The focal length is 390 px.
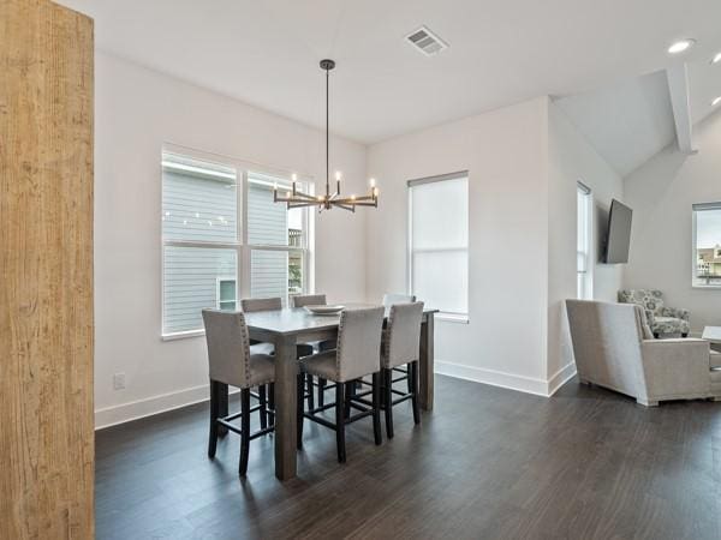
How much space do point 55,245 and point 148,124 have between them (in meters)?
2.83

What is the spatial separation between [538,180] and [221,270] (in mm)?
3302

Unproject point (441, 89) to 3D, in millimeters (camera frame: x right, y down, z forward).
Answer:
(787, -1755, 3779)

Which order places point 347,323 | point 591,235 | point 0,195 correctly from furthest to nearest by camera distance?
point 591,235, point 347,323, point 0,195

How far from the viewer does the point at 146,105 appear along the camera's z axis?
10.9ft

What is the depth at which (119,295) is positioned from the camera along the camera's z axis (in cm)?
318

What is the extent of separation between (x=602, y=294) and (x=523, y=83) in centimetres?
388

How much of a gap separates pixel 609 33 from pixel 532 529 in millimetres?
3319

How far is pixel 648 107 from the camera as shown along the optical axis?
495 cm

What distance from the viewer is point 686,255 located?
6.57m

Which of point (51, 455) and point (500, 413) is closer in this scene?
point (51, 455)

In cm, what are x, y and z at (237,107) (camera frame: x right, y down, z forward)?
(-126, -166, 397)

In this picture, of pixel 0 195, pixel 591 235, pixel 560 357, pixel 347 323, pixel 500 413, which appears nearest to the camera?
pixel 0 195

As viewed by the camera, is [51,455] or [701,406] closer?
[51,455]

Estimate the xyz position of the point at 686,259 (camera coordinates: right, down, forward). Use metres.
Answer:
(5.50, -0.17, 6.57)

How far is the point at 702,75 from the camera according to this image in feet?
13.9

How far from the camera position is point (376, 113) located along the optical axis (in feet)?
14.3

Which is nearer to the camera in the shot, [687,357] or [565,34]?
[565,34]

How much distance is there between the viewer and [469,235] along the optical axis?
4473 millimetres

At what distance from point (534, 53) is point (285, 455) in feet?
11.4

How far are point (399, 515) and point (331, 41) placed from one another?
125 inches

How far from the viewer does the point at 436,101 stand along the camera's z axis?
4051 mm

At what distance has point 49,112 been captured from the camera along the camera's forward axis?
0.98 meters
